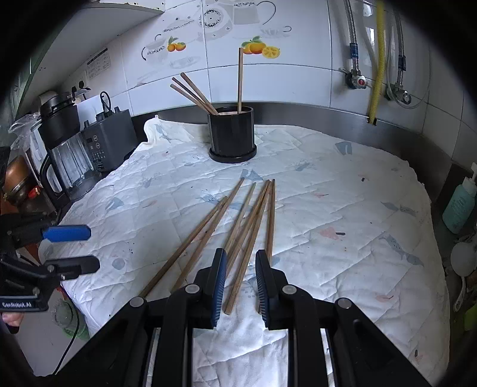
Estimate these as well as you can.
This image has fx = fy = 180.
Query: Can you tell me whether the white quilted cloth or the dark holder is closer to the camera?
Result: the white quilted cloth
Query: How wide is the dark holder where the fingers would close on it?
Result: 97 mm
